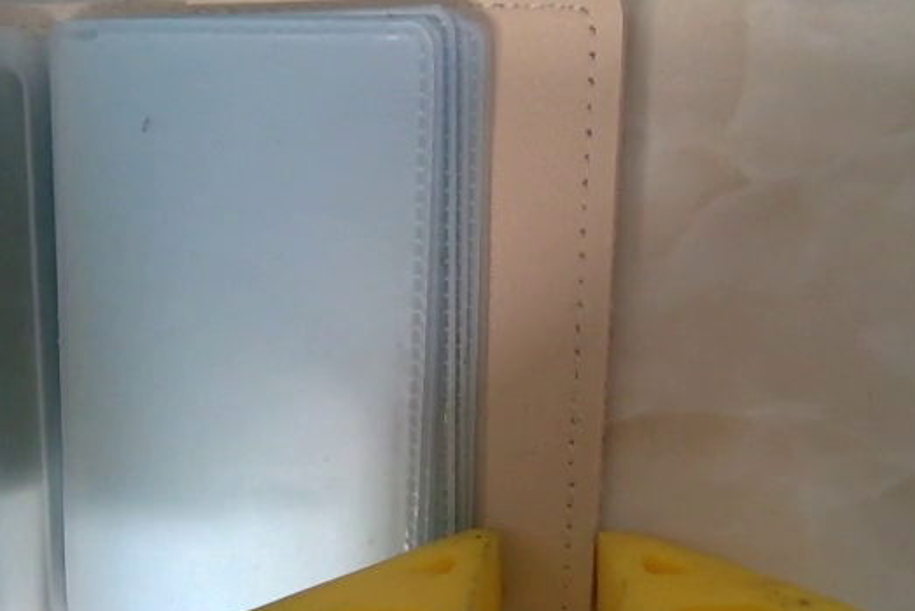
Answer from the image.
* **the blue-grey card at [231, 330] lateral offset from jaws:** 42 mm left
* **the card holder at [537, 224] offset from fingertips along pointing direction:** 15 mm
* **tool-frame planar gripper move to the card holder at [537, 224]:** 2 mm left and 43 mm up
* **fingertip advance needed to reach the blue-grey card at [231, 330]:** 12 mm
